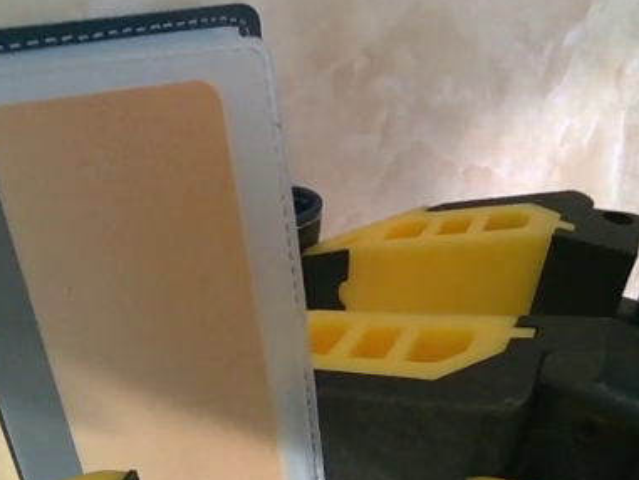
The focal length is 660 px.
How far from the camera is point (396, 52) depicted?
187 millimetres

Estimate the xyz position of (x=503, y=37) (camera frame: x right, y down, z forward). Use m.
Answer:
(0.062, -0.068, 0.227)

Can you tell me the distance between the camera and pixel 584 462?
9.1 cm

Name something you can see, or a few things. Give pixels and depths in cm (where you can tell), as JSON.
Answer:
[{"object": "clear sleeve", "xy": [301, 428]}, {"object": "open card holder", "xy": [19, 37], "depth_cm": 11.1}]

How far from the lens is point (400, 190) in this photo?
197 millimetres

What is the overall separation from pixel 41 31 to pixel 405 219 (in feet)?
0.302

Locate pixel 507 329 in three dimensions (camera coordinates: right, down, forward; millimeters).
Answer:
(30, 14, 107)

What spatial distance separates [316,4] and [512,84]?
10.0 centimetres

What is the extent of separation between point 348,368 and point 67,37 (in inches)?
2.99

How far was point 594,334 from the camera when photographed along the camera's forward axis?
100mm

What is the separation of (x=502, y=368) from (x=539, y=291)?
50 mm

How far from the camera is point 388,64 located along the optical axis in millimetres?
185

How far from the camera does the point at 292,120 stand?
6.37 inches

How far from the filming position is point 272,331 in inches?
3.52

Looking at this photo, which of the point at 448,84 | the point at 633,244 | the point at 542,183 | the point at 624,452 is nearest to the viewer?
the point at 624,452

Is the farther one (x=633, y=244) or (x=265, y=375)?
(x=633, y=244)

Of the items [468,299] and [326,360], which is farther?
[468,299]

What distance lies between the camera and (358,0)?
6.80 inches
